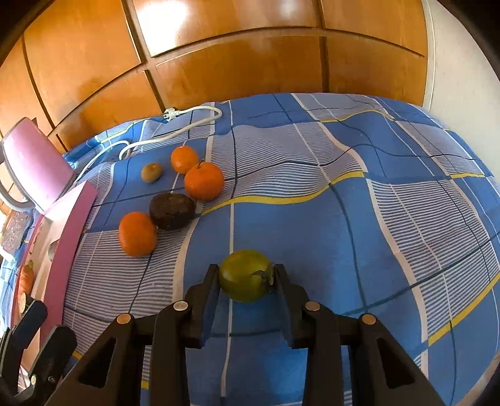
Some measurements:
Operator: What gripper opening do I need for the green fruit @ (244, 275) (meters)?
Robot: 0.031
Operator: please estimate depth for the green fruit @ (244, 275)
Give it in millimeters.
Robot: 101
